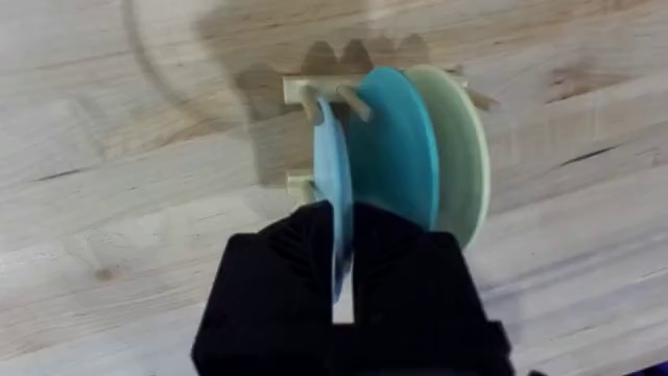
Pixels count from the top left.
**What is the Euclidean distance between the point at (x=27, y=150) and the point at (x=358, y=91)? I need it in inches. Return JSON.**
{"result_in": 8.4}

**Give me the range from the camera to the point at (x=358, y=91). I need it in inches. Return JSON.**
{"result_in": 9.3}

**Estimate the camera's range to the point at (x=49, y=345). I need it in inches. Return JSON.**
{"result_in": 12.2}

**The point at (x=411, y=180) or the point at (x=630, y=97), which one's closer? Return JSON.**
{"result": "point at (x=411, y=180)"}

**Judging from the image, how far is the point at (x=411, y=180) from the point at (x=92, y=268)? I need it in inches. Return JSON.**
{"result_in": 9.8}

